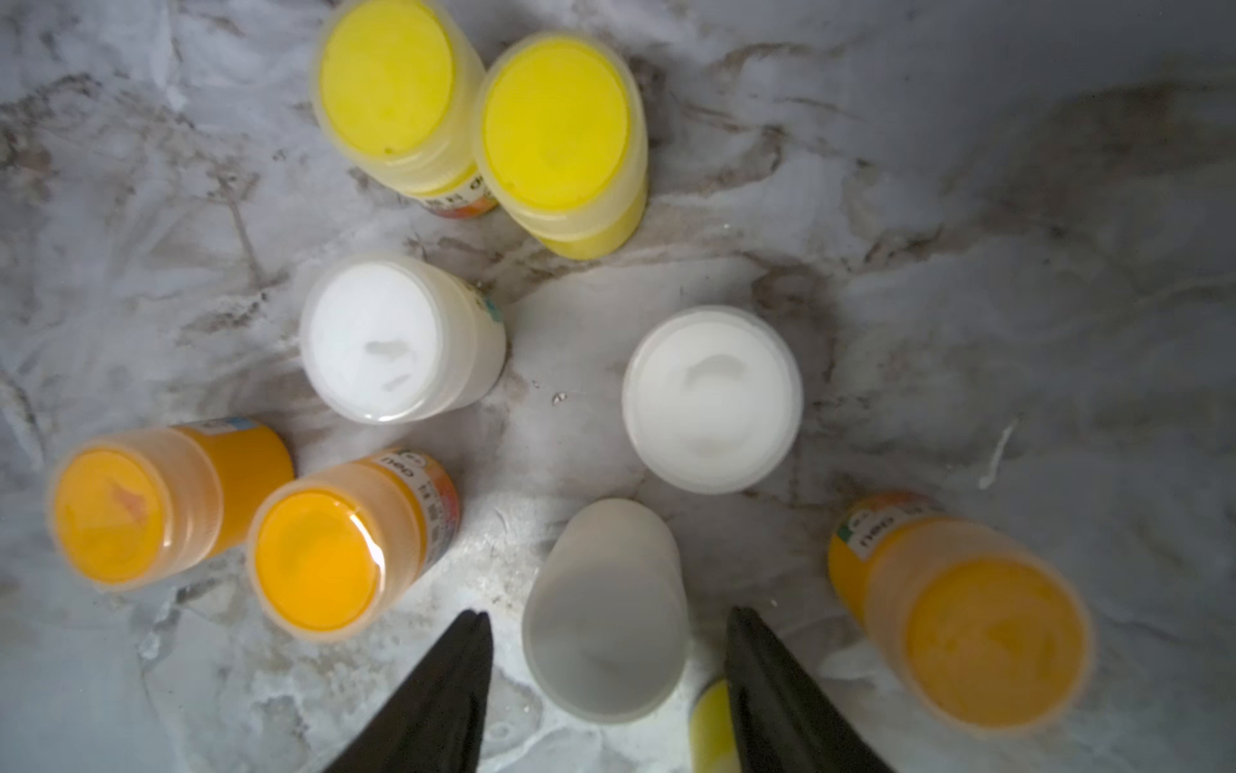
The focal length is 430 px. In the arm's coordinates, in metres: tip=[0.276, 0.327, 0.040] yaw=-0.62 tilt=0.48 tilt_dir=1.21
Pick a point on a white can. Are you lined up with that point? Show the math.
White can: pixel (606, 575)
Spot straight below the gripper: (611, 631)
Error right in the picture ≈ 0.000 m
Error up in the picture ≈ 0.014 m
Picture right, in the arm's axes = (cos(yaw), sin(yaw)) = (cos(-0.62), sin(-0.62)) = (0.814, -0.581)
Picture up, in the arm's axes = (-sin(yaw), cos(yaw)) = (0.581, 0.814)
Move = error right · picture right + error up · picture up = 0.000 · (0.814, -0.581) + 0.014 · (0.581, 0.814) = (0.008, 0.011) m
New position = tip + move = (0.276, 0.327) + (0.008, 0.011) = (0.284, 0.338) m
Length of the move = √(0.008² + 0.011²) = 0.014 m
Lined up (within 0.02 m)? 0.014 < 0.02, so yes
